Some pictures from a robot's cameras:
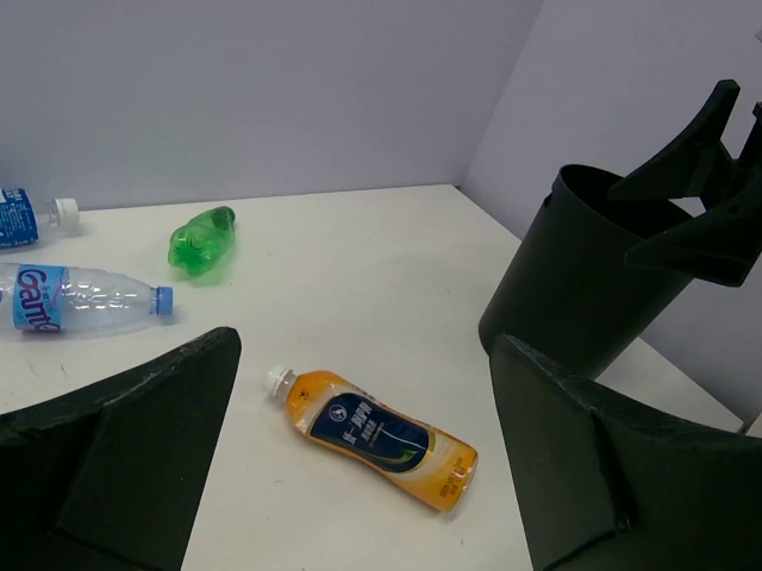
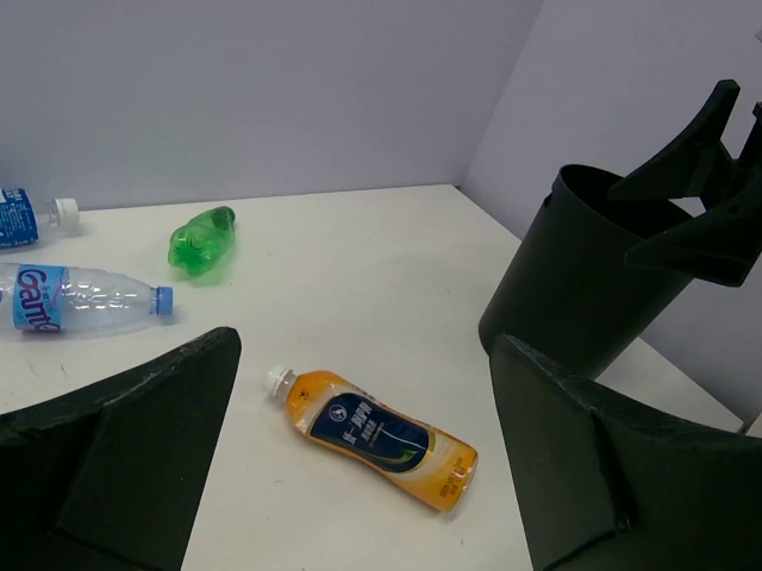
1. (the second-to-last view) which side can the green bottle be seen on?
left
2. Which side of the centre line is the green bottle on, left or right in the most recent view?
left
